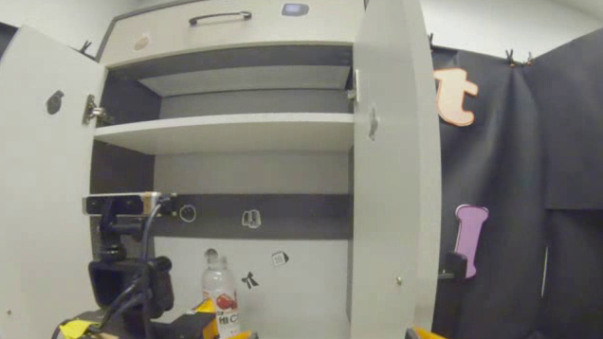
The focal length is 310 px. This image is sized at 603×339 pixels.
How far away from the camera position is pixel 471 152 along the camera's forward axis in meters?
1.000

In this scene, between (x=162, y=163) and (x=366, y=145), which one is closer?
(x=366, y=145)

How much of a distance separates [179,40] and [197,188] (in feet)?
1.350

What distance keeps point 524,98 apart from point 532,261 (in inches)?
30.12

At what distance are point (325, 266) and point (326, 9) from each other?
0.630 m

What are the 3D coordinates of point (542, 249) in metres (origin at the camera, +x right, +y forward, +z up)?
(0.955, 0.884, -0.318)

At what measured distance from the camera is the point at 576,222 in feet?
2.440

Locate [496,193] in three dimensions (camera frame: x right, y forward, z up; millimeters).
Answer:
(720, 960, -76)

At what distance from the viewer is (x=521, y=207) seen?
0.930 m

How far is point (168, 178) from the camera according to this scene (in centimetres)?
73.9

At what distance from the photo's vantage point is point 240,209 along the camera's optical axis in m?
0.714

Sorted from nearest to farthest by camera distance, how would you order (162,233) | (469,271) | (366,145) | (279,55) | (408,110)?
1. (408,110)
2. (366,145)
3. (279,55)
4. (162,233)
5. (469,271)

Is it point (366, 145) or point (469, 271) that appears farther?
point (469, 271)

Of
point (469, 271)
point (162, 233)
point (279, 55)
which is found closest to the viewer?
point (279, 55)

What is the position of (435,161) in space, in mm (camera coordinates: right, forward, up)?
(89, 190, 8)

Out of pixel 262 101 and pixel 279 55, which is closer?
pixel 279 55

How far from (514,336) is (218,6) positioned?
62.13 inches

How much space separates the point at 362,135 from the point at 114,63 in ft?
1.577

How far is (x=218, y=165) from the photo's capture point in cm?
73.1

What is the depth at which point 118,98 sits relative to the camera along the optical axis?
1.744 feet

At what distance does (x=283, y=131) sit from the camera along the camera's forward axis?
51.4 cm

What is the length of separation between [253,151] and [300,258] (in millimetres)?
307

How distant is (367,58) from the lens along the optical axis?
1.238 ft
